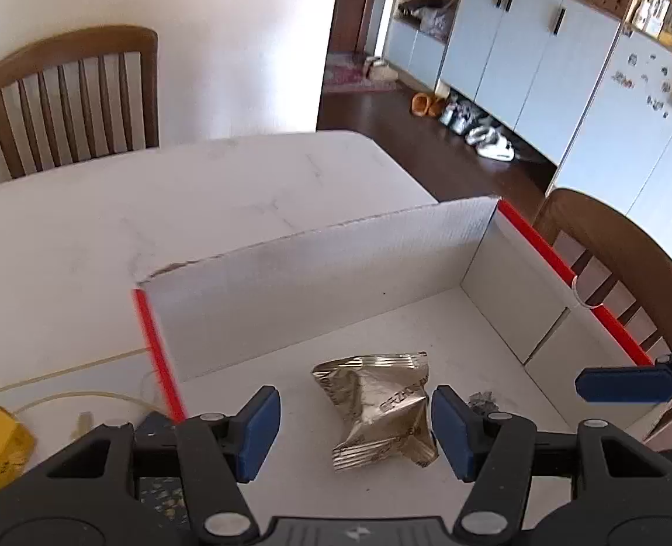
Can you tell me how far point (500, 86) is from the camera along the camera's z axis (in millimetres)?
2056

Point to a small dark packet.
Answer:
(481, 401)

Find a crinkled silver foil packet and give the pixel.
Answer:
[382,410]

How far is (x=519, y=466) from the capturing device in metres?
0.073

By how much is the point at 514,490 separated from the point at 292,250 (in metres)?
0.229

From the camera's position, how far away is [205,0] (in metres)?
0.946

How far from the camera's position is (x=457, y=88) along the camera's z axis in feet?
7.737

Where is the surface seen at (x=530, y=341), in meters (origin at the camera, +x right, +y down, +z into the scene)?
(0.164, 0.057, 0.341)

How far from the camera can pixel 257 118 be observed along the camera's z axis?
50.91 inches

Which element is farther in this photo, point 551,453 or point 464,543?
point 551,453

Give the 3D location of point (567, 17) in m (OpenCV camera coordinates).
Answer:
(1.039, -1.187, 1.549)

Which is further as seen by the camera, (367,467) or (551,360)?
(551,360)

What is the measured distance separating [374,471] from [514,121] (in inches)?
86.78

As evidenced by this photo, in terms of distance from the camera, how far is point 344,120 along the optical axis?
7.461 feet

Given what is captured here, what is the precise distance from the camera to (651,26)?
1.274 meters

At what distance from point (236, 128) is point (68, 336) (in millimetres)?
1094

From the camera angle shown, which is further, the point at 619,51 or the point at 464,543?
the point at 619,51

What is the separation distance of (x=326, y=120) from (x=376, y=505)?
2205 mm

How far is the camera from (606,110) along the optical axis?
154.3 cm

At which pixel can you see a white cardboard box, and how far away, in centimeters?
(362,276), 33.1 centimeters
